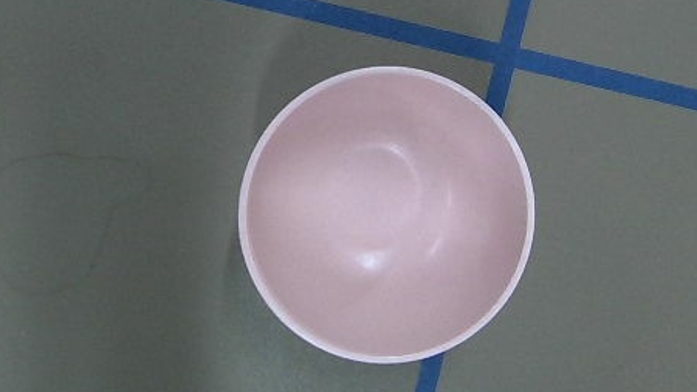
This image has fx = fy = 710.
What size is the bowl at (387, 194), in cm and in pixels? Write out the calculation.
Real size: about 12.4 cm
Edges: (386, 67), (386, 361)
Size in the image = 361 - 67 = 294 px
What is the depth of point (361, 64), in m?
0.354
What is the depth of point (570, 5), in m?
0.353
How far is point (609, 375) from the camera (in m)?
0.366
